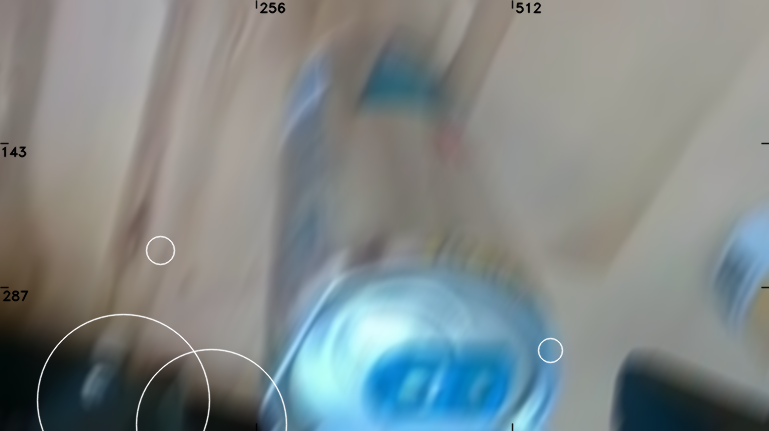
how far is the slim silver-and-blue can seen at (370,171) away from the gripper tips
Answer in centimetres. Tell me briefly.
5.2cm.
